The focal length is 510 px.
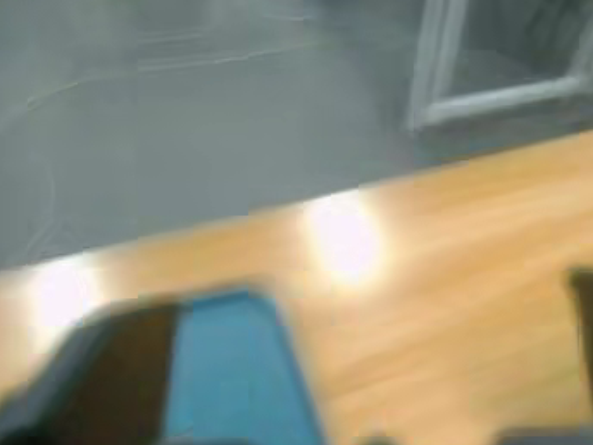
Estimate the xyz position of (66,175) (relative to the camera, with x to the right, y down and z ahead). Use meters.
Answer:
(-0.729, -0.137, 1.829)

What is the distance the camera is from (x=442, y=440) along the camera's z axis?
12.97 inches

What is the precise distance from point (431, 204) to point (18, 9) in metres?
2.723

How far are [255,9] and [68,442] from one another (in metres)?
2.767

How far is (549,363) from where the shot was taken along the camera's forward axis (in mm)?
368

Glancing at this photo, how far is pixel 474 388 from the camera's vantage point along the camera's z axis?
1.172 ft

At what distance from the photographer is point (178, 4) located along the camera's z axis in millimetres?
2709

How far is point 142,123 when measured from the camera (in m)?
2.018

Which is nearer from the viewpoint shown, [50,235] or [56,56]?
[50,235]

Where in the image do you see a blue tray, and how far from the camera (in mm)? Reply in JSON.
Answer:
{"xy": [240, 385], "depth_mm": 372}

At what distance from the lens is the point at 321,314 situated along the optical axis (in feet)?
1.366

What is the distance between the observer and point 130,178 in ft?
5.911

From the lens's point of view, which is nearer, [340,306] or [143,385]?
[143,385]

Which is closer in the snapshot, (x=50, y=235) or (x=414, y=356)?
(x=414, y=356)

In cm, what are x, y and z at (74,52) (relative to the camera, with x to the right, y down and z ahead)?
(-88.0, -66.1, 240.0)

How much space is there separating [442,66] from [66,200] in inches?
49.23

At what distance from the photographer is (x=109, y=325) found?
97 millimetres

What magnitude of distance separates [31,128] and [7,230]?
0.503 metres
